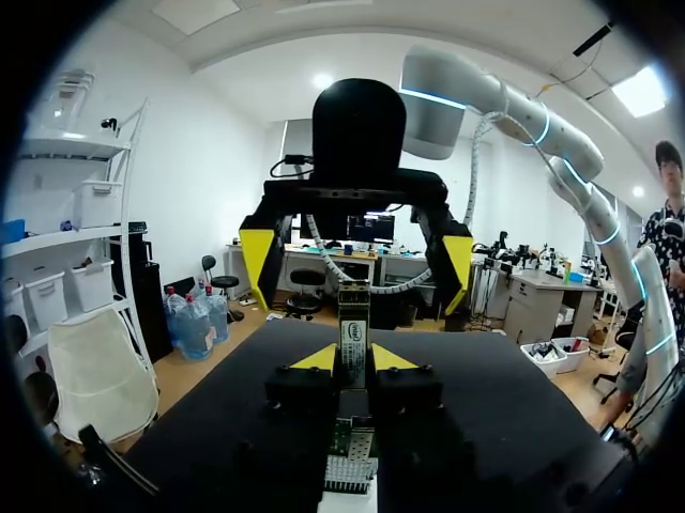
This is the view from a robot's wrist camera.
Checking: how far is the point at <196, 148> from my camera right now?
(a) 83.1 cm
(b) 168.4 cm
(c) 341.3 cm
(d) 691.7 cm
b
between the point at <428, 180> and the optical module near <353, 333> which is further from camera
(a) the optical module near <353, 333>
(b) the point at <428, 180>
b
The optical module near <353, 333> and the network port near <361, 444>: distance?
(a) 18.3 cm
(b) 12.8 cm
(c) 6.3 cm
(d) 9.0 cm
d
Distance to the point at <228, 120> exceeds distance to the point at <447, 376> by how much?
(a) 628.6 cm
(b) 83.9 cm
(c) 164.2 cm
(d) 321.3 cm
c
